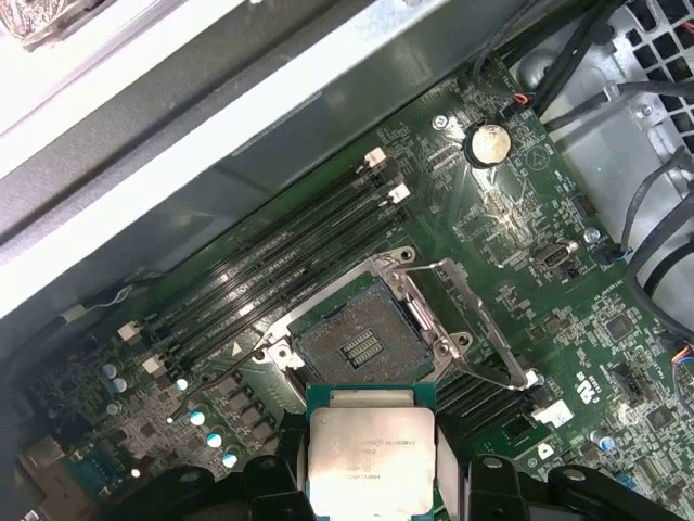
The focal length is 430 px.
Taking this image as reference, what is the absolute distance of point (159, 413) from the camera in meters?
0.234

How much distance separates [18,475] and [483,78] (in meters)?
0.299

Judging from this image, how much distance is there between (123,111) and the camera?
0.072 meters

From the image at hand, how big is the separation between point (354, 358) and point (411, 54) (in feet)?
0.497

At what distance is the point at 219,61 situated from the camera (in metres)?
0.071

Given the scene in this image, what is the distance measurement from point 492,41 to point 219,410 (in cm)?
22.6

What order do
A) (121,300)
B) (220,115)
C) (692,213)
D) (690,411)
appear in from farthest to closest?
(690,411) > (121,300) > (692,213) > (220,115)

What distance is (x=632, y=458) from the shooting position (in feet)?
0.798

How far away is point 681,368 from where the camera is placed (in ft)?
0.783

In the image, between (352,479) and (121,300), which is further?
(121,300)

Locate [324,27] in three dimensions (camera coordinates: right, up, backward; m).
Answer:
(-0.003, 0.041, -0.072)

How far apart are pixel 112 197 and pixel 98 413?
0.681ft

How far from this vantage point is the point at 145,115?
2.84 inches

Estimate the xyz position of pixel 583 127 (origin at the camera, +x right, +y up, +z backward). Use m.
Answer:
(0.134, 0.078, -0.239)

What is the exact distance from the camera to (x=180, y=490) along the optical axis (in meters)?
0.105

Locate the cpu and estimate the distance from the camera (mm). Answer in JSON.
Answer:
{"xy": [372, 455], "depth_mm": 147}

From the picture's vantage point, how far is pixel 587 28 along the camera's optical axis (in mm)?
225

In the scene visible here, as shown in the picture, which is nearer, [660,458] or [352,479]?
[352,479]
